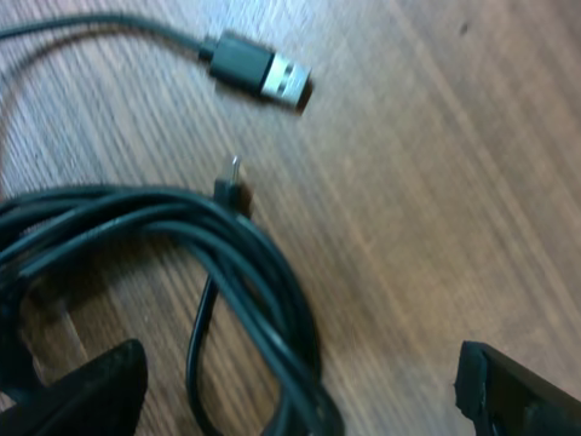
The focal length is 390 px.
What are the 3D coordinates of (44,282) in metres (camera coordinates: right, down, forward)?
(-0.079, 0.021, 0.128)

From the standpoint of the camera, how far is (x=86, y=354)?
126mm

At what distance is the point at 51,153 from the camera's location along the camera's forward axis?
13.1 cm

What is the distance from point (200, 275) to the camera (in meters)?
0.125

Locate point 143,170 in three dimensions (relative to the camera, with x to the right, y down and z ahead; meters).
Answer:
(-0.047, -0.015, 0.129)

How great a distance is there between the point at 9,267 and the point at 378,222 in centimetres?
10.9

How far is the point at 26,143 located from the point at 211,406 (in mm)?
104

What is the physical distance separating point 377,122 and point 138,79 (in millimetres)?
79

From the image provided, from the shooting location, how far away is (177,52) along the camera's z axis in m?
0.131

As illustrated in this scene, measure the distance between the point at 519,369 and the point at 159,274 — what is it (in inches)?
4.00

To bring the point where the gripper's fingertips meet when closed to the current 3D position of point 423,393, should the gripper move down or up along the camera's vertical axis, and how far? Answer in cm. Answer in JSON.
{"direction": "down", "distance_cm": 1.9}

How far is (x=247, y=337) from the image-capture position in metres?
0.123

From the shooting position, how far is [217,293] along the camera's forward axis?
0.125 metres

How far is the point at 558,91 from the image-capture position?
122mm

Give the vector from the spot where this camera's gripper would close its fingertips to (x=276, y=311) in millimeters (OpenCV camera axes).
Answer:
(-8, -7, 20)

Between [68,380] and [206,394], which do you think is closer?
[68,380]

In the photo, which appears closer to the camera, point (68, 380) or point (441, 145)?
point (68, 380)

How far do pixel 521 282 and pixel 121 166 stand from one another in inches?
5.22

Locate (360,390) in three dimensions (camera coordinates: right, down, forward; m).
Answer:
(0.022, 0.053, 0.120)

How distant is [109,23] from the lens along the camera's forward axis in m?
0.132

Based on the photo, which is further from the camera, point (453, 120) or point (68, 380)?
point (453, 120)

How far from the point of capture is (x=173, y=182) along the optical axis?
0.419 ft

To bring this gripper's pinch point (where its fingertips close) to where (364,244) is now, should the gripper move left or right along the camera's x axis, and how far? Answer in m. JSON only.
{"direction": "right", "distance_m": 0.019}

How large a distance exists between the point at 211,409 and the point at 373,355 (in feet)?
0.174

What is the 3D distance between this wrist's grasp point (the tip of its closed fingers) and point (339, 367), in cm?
3.1
